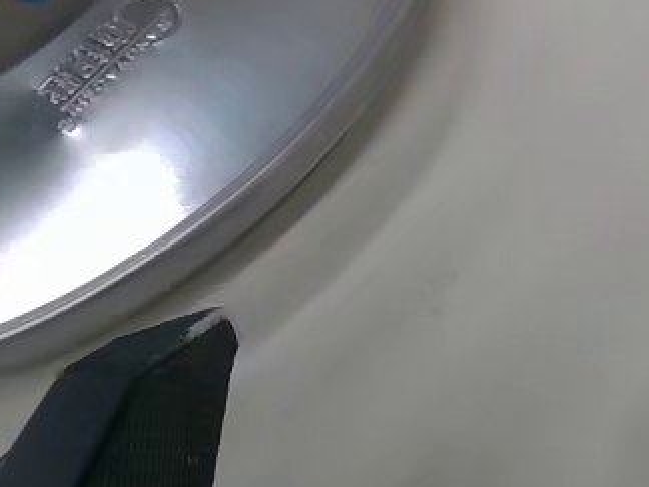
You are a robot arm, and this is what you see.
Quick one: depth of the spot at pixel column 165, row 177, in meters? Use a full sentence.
Measured from the camera, the spot at pixel column 165, row 177 is 0.170 m away.
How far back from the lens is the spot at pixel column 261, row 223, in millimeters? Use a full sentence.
The camera sees the spot at pixel column 261, row 223 at a depth of 162 mm.
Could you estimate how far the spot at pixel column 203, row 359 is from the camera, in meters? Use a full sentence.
The range from the camera to the spot at pixel column 203, row 359 is 0.091 m.
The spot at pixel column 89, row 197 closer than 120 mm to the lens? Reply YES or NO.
NO
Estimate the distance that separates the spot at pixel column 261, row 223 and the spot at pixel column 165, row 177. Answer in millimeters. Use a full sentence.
In the real scene, the spot at pixel column 261, row 223 and the spot at pixel column 165, row 177 are separated by 24 mm, point to point.
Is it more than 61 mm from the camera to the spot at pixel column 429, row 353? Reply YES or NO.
YES
